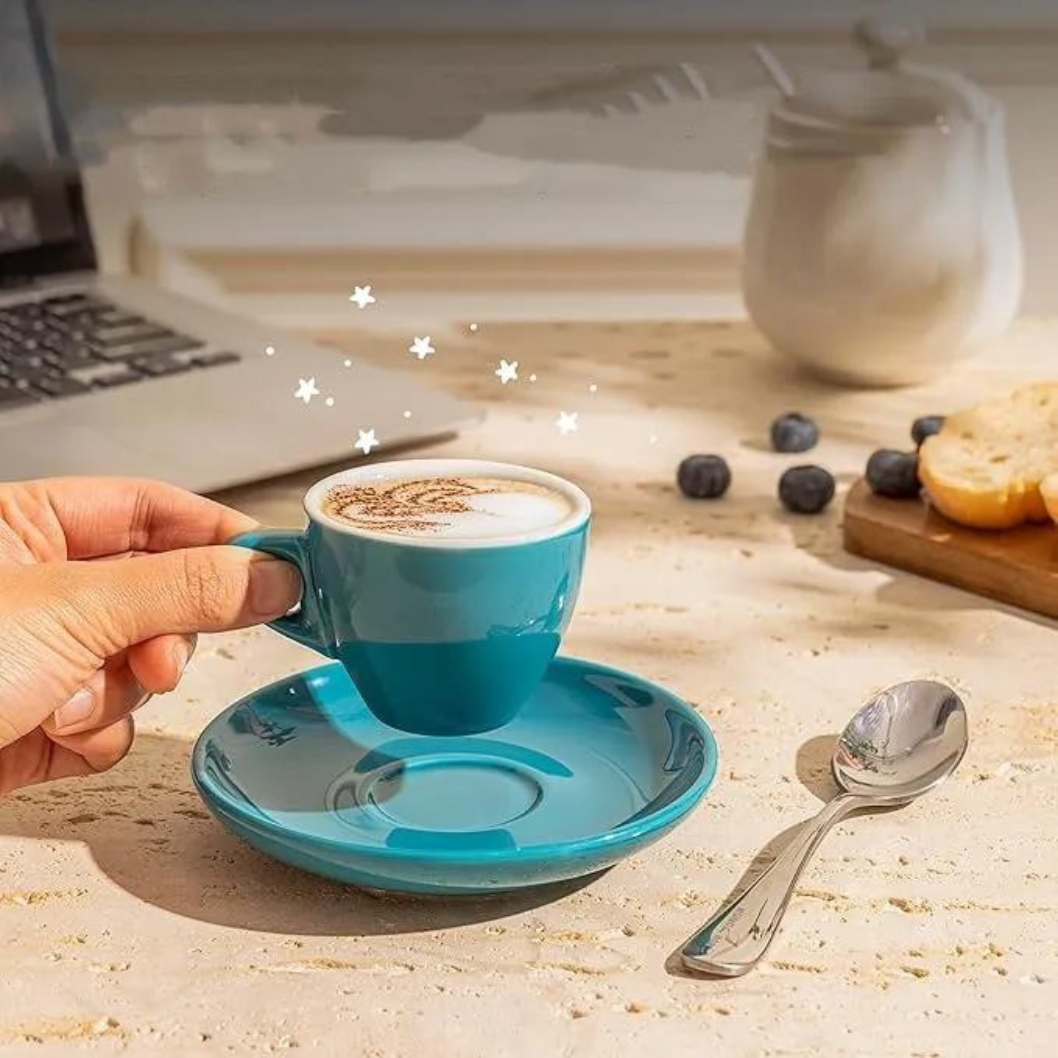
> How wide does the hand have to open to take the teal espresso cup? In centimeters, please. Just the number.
6
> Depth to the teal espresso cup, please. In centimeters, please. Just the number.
59
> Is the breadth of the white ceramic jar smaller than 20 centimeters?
yes
